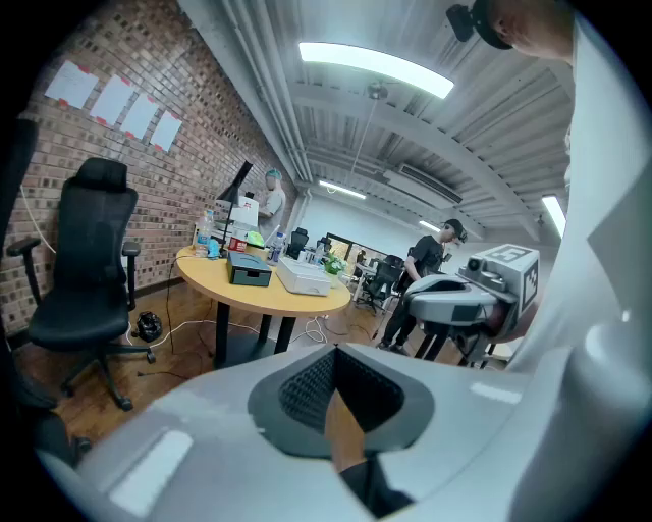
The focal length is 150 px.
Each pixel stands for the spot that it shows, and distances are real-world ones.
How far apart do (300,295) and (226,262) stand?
404 mm

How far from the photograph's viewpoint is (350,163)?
259.3 centimetres

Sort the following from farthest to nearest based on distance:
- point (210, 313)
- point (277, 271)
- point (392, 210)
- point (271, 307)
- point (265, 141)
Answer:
point (392, 210), point (265, 141), point (210, 313), point (277, 271), point (271, 307)

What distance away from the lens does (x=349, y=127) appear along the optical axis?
191.6 centimetres

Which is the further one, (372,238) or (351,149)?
(372,238)

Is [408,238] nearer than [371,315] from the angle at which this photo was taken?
No

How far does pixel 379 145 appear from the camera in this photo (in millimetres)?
2090

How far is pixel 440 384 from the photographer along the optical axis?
4.8 centimetres

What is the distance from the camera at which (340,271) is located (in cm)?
85.3

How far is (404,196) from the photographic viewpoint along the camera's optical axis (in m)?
2.97

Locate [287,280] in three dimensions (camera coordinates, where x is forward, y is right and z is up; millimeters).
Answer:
(633, -172, -79)

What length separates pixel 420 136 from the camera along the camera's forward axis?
132.8 centimetres

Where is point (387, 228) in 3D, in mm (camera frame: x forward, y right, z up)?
(4193, 1685, 958)

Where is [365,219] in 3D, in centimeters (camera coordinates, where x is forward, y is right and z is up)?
(421.3, 103.4, 121.0)

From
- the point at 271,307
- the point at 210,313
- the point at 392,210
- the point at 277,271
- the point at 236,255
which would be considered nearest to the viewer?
the point at 271,307

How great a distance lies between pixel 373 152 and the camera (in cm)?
233.3

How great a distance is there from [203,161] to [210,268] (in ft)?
5.05

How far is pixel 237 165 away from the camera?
67.70 inches

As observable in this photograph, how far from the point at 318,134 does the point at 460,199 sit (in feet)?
9.18

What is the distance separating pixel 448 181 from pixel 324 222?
3144 millimetres

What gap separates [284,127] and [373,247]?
3.52 m

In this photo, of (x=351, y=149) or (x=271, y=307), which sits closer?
(x=271, y=307)

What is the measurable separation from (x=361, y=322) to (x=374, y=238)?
2692 mm
